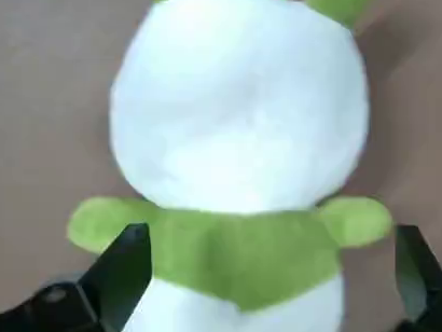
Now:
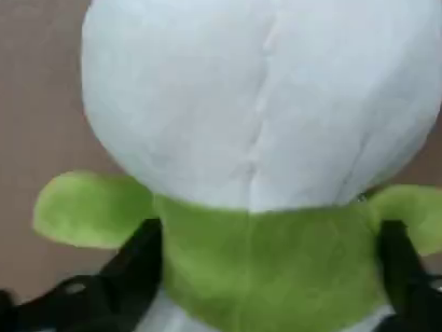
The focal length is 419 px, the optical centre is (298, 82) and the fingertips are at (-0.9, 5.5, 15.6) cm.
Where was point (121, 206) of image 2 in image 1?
[133, 218]
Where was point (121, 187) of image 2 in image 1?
[134, 204]
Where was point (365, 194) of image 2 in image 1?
[318, 204]
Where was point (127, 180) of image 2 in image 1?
[140, 199]
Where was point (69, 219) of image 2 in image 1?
[93, 229]
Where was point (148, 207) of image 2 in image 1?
[155, 217]
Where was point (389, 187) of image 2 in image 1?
[334, 198]
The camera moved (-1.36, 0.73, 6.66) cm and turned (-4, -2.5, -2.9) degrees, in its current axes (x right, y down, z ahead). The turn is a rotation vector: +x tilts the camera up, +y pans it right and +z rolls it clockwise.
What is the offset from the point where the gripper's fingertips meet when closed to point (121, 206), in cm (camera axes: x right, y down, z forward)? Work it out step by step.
In image 1: (133, 218)
Lens distortion: small
With the camera's turn undone = (133, 218) rotated by (4, 2.5, 2.9) degrees = (151, 177)
Disparity in x = 151 - 121 = 30 px
Pixels from centre = 151 - 298 = -147 px
Depth = (focal length * move right - pixels from centre * move ahead) / disparity = (419 * (-1.36) - (-147) * 6.66) / 30 = (-569.84 - (-979.02)) / 30 = 409.18 / 30 = 13.6 cm
Right of the camera = (x - centre x) * depth / focal length = (121 - 298) * 13.6 / 419 = -5.7 cm
Down from the camera = (y - centre y) * depth / focal length = (206 - 82) * 13.6 / 419 = 4.0 cm
Offset = (right, down, depth) - fingertips = (-5.7, 4.0, 13.6) - (-0.9, 5.5, 15.6) = (-4.8, -1.5, -2.0) cm
Would the fingertips close on that exact spot? maybe
